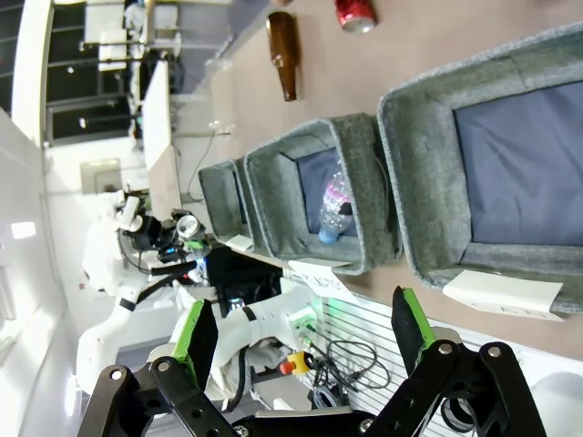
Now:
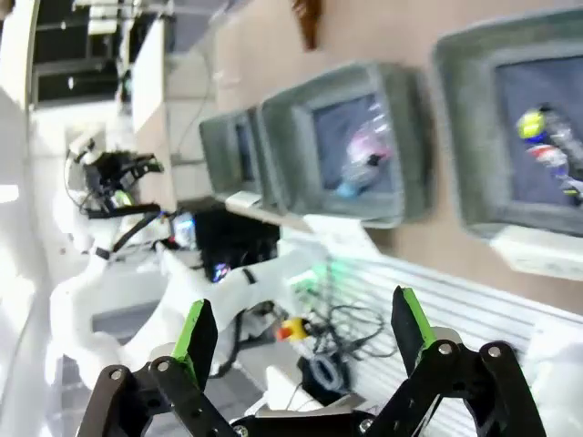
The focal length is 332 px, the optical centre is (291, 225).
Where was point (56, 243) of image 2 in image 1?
[74, 279]
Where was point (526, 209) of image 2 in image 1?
[486, 252]
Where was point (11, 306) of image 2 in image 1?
[29, 338]
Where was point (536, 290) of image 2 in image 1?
[502, 329]
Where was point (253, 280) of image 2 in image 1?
[254, 317]
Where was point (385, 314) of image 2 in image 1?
[378, 347]
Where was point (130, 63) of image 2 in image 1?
[141, 100]
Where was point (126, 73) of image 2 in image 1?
[137, 108]
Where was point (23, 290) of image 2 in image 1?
[42, 325]
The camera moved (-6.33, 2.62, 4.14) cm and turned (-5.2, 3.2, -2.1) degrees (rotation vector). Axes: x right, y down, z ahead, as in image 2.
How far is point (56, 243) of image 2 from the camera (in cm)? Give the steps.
In image 1: (74, 279)
Lens distortion: too large to triangulate
Estimated depth: about 463.2 cm
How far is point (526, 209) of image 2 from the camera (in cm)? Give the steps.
In image 1: (486, 252)
Lens distortion: too large to triangulate
Estimated depth: about 32.2 cm
